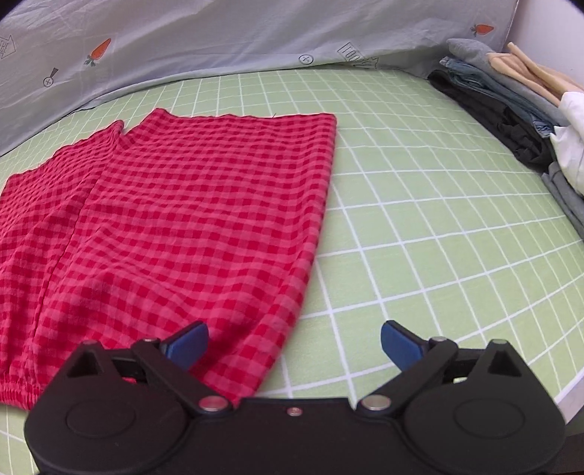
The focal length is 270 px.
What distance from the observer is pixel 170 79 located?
0.475 meters

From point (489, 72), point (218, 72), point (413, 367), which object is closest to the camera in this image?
point (413, 367)

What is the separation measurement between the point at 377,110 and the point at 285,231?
28.9cm

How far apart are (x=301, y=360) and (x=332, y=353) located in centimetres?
2.1

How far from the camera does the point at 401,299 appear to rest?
195mm

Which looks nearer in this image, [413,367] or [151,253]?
[413,367]

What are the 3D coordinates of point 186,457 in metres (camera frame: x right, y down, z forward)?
(-0.020, 0.039, 0.035)

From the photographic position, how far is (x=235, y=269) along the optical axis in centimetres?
20.2

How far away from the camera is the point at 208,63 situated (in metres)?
0.491

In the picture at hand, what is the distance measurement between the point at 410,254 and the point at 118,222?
0.275m

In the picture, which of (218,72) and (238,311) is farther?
(218,72)

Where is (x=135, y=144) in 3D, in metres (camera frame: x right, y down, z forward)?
(-0.213, -0.128, 0.317)

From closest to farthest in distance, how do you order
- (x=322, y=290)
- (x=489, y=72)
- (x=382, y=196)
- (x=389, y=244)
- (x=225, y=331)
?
(x=225, y=331), (x=322, y=290), (x=389, y=244), (x=382, y=196), (x=489, y=72)

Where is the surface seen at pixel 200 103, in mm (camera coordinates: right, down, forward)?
(-152, -224, 403)

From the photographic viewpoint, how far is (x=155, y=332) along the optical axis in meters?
0.156

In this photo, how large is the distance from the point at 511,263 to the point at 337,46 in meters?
0.531

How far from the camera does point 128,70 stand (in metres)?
0.440

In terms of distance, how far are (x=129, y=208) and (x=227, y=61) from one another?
1.429 feet

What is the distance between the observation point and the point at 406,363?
0.094m

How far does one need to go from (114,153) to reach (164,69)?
0.309 meters

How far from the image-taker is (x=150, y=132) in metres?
0.334

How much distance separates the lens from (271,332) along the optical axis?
0.160 metres

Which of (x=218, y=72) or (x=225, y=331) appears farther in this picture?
(x=218, y=72)
